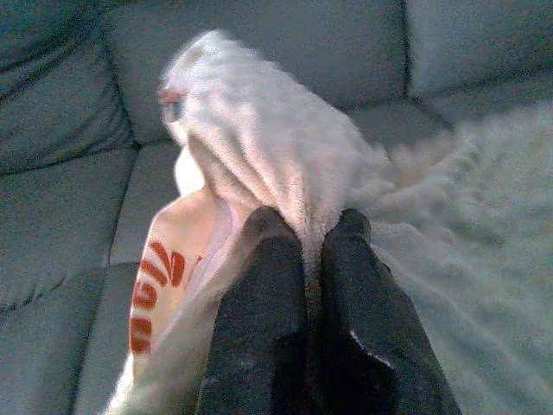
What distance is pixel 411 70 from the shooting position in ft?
2.149

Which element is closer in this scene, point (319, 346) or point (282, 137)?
point (319, 346)

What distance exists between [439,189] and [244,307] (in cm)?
9.8

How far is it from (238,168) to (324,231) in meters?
0.034

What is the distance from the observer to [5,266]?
0.464 metres

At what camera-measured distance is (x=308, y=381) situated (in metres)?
0.069

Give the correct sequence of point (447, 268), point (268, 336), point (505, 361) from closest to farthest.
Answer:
point (268, 336) → point (505, 361) → point (447, 268)

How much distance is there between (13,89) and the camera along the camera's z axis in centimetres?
58.4

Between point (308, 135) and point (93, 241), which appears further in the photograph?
point (93, 241)

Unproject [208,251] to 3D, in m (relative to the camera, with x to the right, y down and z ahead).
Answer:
(-0.025, 0.016, 0.125)

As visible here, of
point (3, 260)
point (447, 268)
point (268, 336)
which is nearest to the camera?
point (268, 336)

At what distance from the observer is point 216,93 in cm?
13.3

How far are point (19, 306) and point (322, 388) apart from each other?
489 millimetres

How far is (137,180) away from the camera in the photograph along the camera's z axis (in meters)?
0.574

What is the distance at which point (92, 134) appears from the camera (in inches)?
25.15

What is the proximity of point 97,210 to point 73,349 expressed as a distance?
0.740 feet

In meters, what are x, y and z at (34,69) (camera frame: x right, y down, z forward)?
(-0.413, -0.232, 0.588)

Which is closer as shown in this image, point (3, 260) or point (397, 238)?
point (397, 238)

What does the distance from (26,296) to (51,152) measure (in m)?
0.301

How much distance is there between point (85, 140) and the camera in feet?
2.092

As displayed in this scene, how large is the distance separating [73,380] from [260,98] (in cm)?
36.8

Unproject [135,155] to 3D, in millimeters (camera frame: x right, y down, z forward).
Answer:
(-265, -95, 642)

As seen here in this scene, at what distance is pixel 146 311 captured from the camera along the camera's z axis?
0.119m
